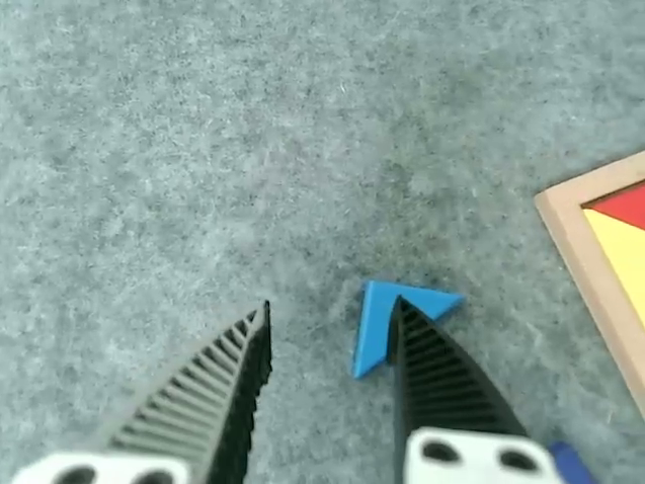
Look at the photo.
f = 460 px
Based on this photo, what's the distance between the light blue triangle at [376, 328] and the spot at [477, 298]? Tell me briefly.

I get 0.040 m.

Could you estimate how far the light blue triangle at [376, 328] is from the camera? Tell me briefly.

Roughly 0.159 m.

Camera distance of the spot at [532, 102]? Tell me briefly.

I'd say 0.183 m.

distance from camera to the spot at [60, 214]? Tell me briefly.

It's about 0.180 m away.

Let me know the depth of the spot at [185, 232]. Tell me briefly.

I'd say 0.176 m.

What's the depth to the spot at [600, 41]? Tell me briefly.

Its depth is about 0.188 m.

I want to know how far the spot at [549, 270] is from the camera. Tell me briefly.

Looks like 0.170 m.

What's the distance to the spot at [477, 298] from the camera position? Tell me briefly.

About 0.168 m.

